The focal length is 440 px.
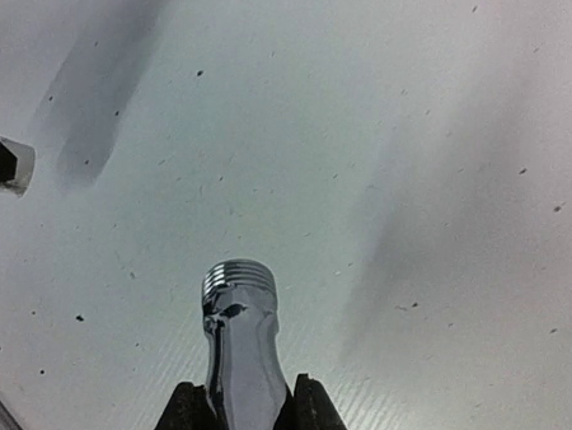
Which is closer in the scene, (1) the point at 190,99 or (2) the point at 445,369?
(2) the point at 445,369

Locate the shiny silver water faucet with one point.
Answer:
(238, 333)

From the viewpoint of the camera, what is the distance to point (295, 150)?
10.87 inches

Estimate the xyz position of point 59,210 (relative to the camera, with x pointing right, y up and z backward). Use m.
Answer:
(-0.187, 0.001, -0.330)

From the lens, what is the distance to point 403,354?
233mm

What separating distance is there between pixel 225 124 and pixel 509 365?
236mm

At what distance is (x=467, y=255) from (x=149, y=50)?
11.25 inches

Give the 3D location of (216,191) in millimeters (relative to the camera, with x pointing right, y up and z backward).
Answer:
(-46, 15, -287)

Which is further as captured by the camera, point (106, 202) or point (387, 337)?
point (106, 202)

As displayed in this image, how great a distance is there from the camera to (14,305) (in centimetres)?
32.8

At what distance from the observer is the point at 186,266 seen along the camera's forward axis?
0.283 meters

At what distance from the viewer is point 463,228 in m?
0.236

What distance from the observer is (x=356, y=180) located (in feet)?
0.854

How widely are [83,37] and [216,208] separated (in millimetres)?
237

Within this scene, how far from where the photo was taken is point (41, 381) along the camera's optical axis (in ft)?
0.997

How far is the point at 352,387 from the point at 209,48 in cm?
25.7

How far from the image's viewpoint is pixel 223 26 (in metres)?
0.314
